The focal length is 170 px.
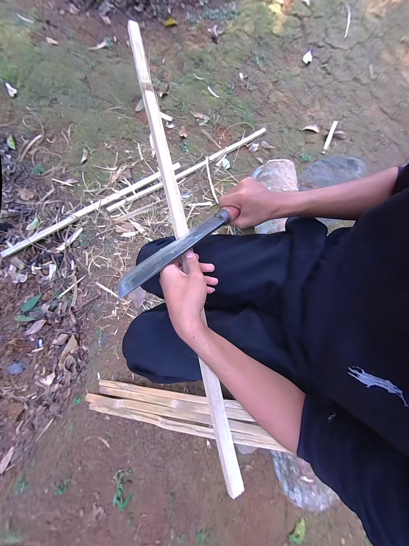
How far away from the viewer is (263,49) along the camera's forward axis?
100.8 centimetres

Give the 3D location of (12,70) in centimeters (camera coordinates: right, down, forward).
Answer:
(-103.2, -108.7, 93.3)

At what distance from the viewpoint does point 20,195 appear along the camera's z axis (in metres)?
0.878

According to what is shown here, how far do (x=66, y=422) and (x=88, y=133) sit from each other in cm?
127.0

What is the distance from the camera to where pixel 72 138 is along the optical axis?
0.854 m

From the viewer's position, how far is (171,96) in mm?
921

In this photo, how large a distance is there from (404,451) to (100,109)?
4.560 ft

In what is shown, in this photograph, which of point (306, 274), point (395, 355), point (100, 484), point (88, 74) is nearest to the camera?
point (395, 355)

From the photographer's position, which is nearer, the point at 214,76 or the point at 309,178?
the point at 309,178

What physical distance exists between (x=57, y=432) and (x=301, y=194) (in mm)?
1107

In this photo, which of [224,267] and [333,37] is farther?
[333,37]

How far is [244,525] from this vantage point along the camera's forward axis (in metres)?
0.693

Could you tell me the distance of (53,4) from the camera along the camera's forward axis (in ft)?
3.717

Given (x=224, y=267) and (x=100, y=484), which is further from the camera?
(x=100, y=484)

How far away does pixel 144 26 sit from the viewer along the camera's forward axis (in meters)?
1.102

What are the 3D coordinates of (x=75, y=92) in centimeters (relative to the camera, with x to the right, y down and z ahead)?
(-66.0, -92.0, 88.6)

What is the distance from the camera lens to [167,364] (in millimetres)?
296

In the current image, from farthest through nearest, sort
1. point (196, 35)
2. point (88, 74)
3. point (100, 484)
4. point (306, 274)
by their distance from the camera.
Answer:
point (196, 35) → point (88, 74) → point (100, 484) → point (306, 274)

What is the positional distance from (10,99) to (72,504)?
183.9 cm

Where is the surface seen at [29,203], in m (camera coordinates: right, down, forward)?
(-0.866, -0.342, 0.859)

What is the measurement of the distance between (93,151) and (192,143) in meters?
0.484

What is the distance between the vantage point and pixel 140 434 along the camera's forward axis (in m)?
0.668

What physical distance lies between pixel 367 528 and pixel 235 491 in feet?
0.559
